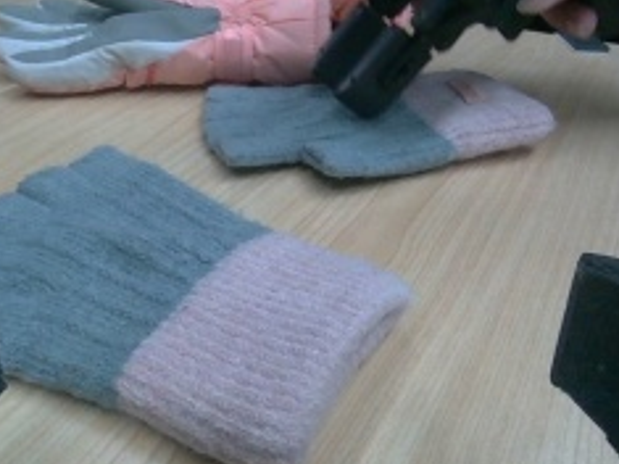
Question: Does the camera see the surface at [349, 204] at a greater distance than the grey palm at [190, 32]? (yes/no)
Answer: No.

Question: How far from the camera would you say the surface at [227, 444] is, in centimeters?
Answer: Roughly 13.3 cm.

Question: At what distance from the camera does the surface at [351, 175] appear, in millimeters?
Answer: Roughly 252 mm.

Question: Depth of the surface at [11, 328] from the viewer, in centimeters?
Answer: Roughly 15.8 cm.

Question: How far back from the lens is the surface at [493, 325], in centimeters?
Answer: Roughly 19.1 cm.

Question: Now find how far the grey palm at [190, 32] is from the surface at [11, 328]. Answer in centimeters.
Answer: Roughly 21.2 cm.

